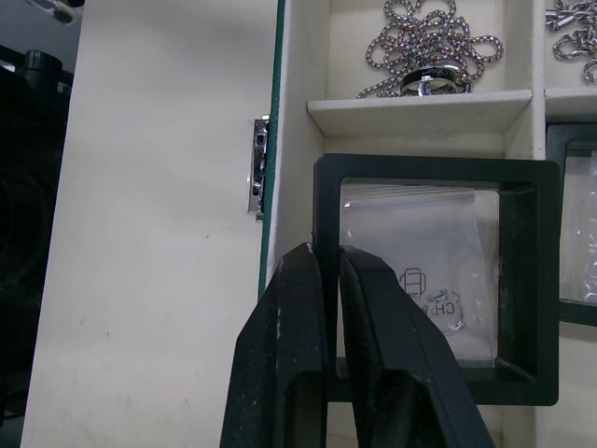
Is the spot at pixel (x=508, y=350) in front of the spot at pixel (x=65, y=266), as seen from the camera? yep
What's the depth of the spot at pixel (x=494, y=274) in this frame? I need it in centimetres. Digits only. 11.2
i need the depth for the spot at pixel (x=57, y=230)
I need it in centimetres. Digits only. 21.7
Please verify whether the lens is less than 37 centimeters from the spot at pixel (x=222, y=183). yep
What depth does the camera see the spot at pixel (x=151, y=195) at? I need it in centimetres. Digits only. 20.0
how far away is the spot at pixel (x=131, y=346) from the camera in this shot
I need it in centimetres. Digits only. 19.6
